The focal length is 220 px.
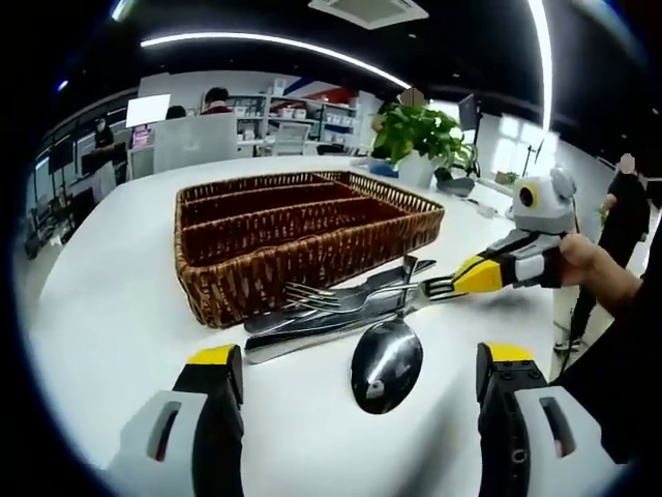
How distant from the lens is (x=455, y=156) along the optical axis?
0.64 meters

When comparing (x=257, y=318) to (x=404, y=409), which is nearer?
(x=404, y=409)

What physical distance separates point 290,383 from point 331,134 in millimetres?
4828

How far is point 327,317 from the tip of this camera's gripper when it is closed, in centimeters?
4.2

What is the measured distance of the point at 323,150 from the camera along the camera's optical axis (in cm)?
172.0

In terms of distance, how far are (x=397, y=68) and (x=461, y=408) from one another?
4692 mm

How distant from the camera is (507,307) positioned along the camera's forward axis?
0.656 feet

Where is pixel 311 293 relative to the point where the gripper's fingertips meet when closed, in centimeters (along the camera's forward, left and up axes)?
(5.3, 3.0, 1.8)

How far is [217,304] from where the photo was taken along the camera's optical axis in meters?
0.12

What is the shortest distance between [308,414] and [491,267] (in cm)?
18.5

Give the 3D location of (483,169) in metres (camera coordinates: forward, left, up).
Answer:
(3.784, -2.823, 1.811)

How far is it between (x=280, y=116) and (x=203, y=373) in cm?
441.5

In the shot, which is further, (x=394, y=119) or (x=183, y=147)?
(x=183, y=147)

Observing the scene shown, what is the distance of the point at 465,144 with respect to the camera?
0.63 meters

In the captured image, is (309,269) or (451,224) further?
(451,224)

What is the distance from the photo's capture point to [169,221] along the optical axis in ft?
0.86

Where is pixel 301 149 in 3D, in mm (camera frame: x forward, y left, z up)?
(2480, 622, 1317)

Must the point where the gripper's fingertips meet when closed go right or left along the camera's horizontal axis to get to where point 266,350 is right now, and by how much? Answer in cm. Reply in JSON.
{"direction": "left", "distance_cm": 5.5}

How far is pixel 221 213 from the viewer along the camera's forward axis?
0.24 meters

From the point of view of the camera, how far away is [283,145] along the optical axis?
90.89 inches

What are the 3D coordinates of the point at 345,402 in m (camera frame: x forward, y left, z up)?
(0.114, 0.003, -0.092)

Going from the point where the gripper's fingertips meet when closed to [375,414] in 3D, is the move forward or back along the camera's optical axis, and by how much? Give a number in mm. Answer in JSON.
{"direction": "back", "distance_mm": 21}

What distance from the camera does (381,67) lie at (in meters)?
2.96

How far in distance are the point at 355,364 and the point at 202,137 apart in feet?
3.81

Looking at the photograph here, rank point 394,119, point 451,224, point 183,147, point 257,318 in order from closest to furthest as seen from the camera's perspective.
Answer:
point 257,318 < point 451,224 < point 394,119 < point 183,147

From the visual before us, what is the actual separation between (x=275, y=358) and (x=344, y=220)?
0.661ft

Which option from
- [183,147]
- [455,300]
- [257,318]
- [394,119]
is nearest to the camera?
[257,318]
